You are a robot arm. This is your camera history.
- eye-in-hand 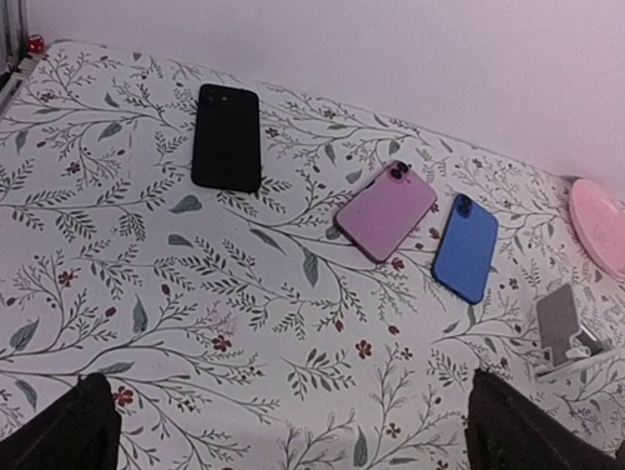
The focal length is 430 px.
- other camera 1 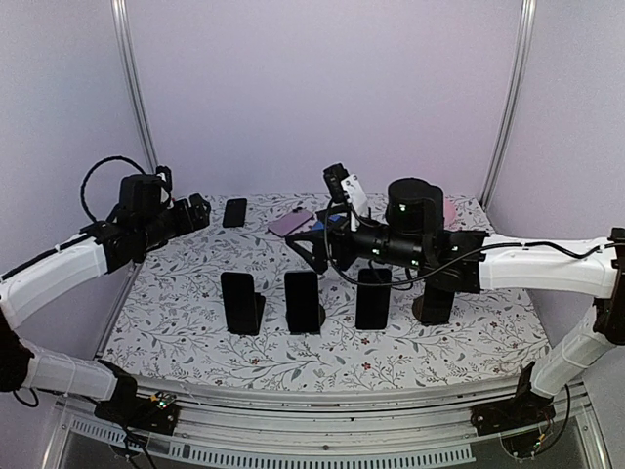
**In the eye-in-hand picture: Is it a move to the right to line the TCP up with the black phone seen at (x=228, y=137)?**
Nope.

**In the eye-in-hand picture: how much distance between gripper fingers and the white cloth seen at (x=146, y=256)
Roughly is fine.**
28 centimeters.

